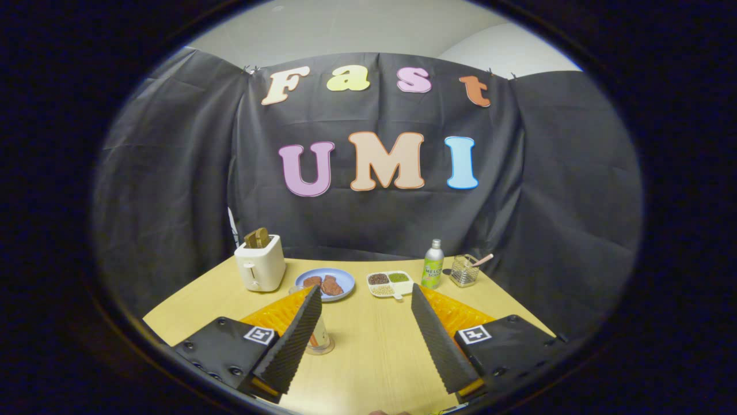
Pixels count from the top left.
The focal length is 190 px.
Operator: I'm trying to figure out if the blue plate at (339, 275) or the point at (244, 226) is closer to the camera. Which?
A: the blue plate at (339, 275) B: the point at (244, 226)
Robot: A
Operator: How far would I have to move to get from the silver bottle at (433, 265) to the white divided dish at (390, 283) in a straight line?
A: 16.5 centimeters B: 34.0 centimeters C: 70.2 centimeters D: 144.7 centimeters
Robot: A
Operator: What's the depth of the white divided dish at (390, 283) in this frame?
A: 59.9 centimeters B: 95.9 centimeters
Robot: A
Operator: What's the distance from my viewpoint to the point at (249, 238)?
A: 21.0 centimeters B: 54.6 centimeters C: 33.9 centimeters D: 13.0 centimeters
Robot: B
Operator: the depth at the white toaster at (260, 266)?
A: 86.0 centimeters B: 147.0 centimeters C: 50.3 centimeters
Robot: C
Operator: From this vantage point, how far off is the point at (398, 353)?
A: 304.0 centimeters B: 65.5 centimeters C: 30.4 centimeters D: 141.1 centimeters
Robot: C
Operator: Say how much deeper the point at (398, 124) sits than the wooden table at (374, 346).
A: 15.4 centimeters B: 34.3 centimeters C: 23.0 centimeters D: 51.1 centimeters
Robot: D
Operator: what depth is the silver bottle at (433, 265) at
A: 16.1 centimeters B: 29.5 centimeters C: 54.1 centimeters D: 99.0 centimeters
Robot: C
